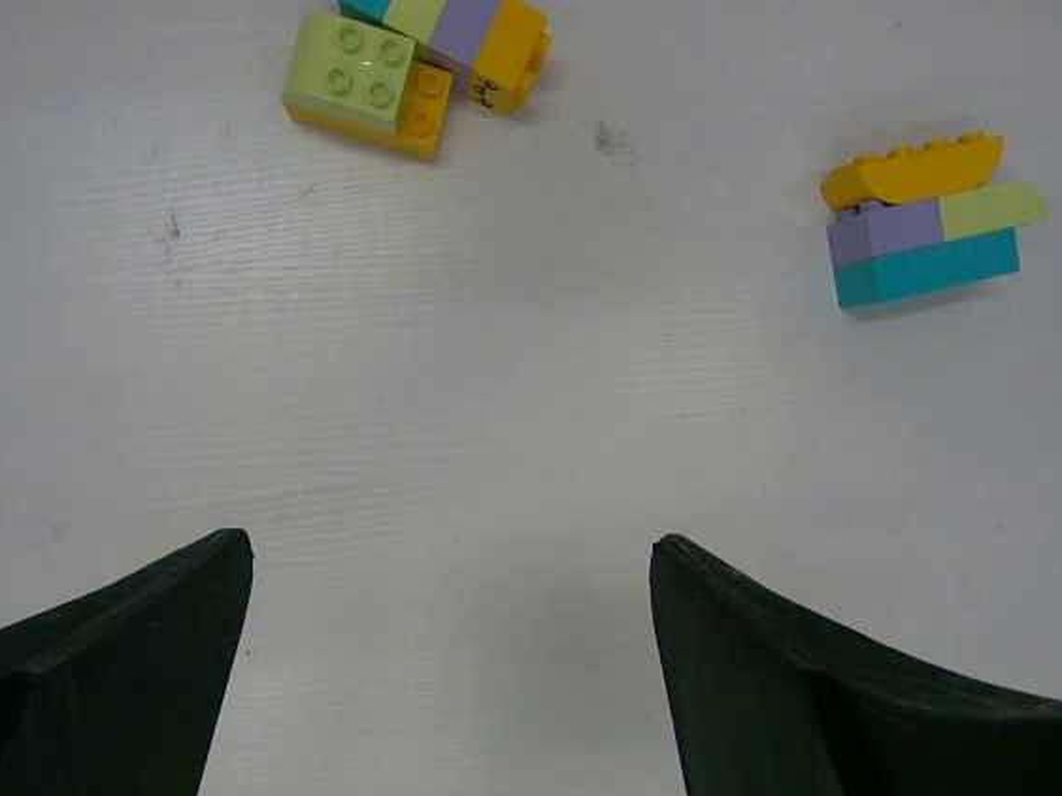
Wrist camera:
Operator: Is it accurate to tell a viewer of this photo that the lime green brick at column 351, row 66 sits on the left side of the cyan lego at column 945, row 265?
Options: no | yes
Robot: yes
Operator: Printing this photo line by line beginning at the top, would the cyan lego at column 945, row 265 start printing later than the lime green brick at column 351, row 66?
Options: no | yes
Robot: yes
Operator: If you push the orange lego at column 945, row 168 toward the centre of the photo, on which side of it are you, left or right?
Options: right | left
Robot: right
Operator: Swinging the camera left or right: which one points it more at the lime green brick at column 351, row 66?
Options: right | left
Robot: left
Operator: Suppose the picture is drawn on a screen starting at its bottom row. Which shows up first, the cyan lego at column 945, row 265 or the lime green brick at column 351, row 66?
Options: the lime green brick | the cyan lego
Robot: the cyan lego
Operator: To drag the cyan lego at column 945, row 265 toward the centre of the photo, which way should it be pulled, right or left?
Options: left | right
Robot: left
